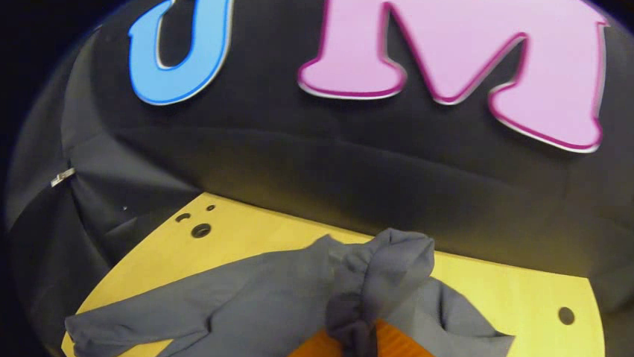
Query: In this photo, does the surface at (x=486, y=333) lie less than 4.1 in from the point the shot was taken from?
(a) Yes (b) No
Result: (b)
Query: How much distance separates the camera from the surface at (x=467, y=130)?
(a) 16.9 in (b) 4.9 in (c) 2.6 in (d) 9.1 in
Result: (d)
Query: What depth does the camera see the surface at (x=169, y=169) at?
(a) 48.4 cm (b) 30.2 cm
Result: (a)
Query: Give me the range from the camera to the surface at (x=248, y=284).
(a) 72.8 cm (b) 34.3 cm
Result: (b)
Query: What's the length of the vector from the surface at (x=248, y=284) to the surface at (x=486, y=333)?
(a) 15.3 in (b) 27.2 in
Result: (a)
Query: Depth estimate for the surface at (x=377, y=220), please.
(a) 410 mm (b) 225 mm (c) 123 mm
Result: (a)
